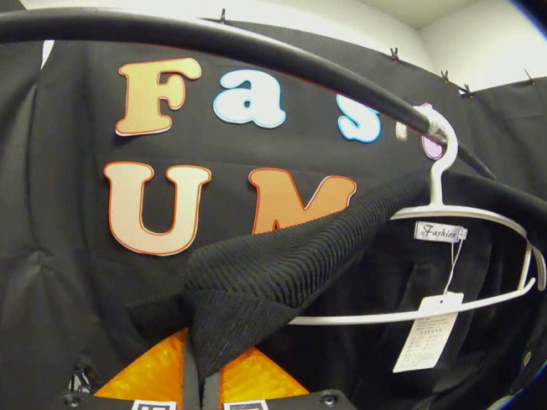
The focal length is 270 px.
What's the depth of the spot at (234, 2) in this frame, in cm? approximately 83.4 cm
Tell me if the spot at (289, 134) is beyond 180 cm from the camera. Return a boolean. false
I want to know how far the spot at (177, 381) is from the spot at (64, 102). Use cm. approximately 91.8 cm
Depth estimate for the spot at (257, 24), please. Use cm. approximately 83.5 cm
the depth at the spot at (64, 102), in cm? approximately 59.6 cm
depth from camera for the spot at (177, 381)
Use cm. approximately 7.6 cm
